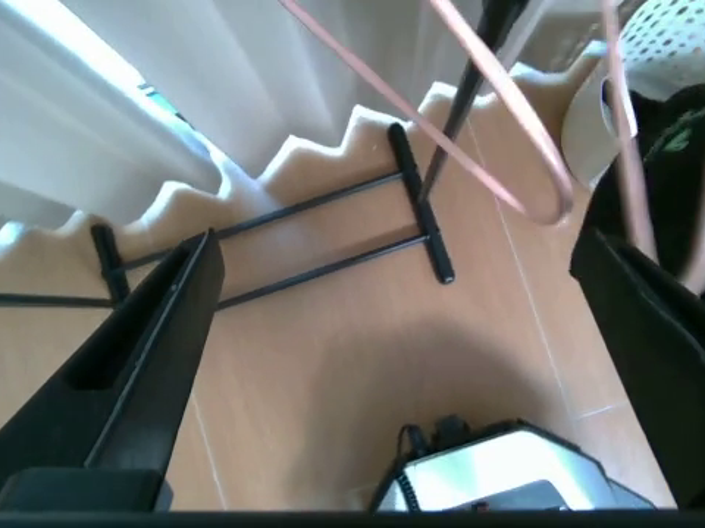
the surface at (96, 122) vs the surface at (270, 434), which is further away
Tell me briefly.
That's the surface at (270, 434).

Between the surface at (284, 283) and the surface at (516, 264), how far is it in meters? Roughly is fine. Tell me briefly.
About 0.55 m apart.

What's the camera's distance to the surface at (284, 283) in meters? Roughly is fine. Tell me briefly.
It's 1.14 m away.

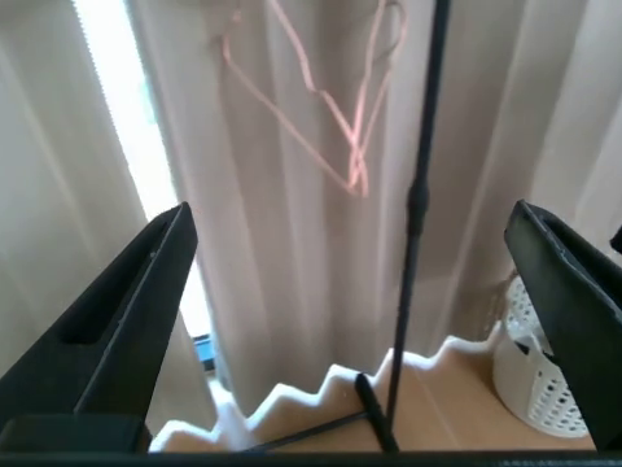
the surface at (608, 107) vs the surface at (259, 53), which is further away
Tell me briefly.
That's the surface at (608, 107).

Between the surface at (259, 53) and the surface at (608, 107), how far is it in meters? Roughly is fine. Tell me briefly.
About 0.79 m apart.

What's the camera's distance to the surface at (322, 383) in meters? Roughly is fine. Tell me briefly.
It's 1.26 m away.

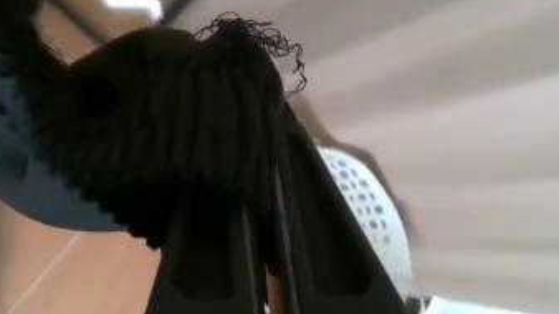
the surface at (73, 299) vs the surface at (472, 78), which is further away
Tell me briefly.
That's the surface at (73, 299).

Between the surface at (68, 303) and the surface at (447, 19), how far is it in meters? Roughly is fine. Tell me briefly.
About 0.94 m apart.

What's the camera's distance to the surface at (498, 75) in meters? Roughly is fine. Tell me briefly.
It's 0.82 m away.

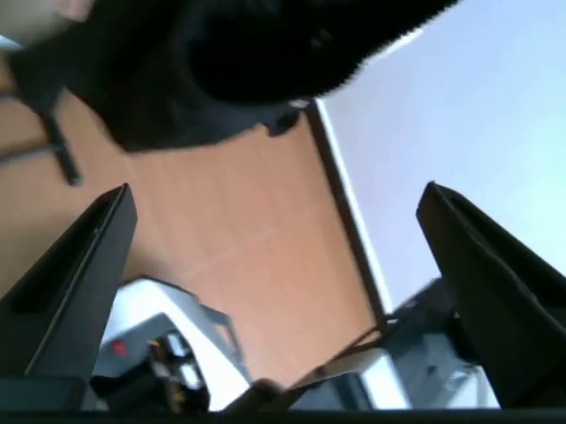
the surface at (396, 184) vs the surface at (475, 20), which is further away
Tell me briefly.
That's the surface at (396, 184).

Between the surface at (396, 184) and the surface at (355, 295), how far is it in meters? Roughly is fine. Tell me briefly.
About 0.54 m apart.

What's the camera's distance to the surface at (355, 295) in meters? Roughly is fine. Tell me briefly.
It's 1.75 m away.

